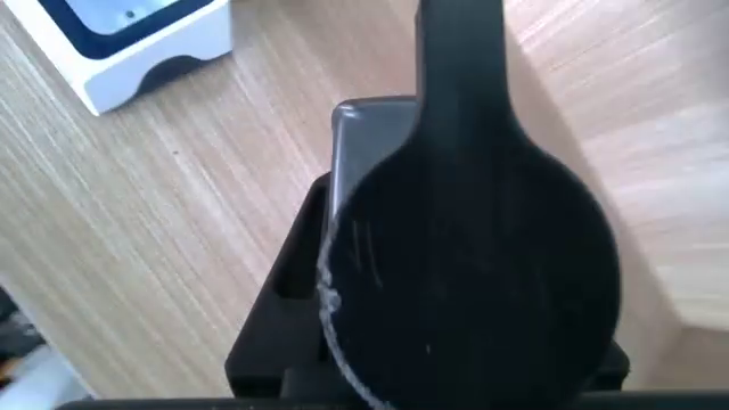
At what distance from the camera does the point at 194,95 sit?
0.283 metres

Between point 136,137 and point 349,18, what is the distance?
20.3 cm

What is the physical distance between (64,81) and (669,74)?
0.461 meters

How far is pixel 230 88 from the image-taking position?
0.961 ft

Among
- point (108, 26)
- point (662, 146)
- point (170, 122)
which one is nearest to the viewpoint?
point (108, 26)

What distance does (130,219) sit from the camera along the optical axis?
10.24 inches

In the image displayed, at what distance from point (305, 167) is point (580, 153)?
0.305m

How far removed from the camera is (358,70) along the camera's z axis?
1.094ft

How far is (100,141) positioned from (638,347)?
54.9 cm

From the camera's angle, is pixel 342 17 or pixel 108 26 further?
pixel 342 17

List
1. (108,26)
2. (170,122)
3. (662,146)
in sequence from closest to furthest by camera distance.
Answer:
(108,26), (170,122), (662,146)

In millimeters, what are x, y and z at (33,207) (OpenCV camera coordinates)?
(-215, 5, 243)

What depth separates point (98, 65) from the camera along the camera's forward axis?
212 millimetres

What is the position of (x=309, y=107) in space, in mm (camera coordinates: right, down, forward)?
(-45, -78, 313)

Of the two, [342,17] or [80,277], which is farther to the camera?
[342,17]

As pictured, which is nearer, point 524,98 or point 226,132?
point 226,132

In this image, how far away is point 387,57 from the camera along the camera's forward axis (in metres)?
0.345

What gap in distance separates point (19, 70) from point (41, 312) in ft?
0.526

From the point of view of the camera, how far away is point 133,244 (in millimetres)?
259

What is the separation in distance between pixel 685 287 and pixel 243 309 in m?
0.464

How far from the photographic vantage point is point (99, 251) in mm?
252

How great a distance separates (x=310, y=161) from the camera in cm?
30.8

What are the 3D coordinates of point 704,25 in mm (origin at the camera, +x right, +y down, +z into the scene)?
(250, -128, 275)
